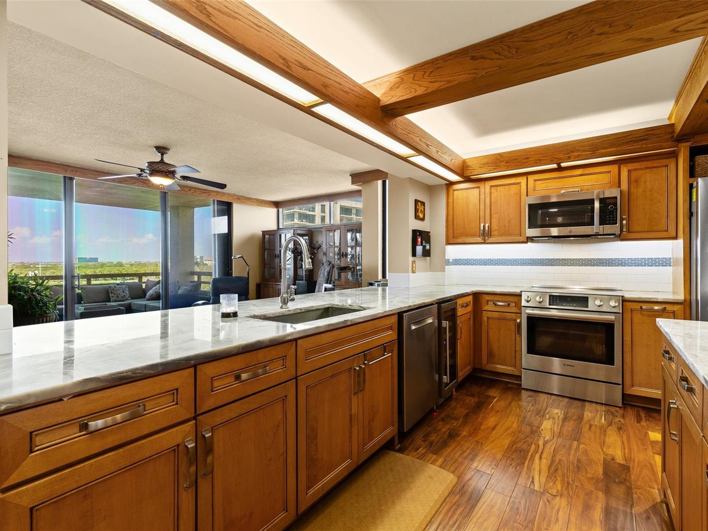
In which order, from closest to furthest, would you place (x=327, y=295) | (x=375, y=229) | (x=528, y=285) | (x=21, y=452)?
(x=21, y=452) < (x=327, y=295) < (x=528, y=285) < (x=375, y=229)

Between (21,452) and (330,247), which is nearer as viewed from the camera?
(21,452)

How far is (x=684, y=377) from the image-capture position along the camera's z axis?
4.29 feet

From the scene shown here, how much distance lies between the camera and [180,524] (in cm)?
117

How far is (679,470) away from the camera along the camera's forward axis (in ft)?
4.58

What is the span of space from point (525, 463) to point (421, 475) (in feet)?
2.30

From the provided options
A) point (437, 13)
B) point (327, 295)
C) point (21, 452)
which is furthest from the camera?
point (327, 295)

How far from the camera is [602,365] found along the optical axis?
3113mm

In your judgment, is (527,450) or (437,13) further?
(527,450)

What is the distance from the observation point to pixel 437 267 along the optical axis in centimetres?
454

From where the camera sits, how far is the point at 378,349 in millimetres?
2203

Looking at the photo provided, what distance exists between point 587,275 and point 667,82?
6.26ft

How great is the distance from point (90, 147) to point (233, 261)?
3.36 m

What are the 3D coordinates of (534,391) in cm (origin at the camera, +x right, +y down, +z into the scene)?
(178, 124, 343)

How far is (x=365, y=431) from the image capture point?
2.08 metres

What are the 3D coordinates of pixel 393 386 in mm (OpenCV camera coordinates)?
(268, 812, 2362)

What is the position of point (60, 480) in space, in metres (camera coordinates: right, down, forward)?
(-0.76, 0.56, 0.92)

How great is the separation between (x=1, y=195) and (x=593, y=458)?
328 cm

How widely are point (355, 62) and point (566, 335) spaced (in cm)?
297

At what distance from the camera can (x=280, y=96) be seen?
1.97m

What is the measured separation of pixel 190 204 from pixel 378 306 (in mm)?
5388

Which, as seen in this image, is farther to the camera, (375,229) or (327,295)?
(375,229)

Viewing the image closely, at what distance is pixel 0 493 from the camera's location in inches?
33.0
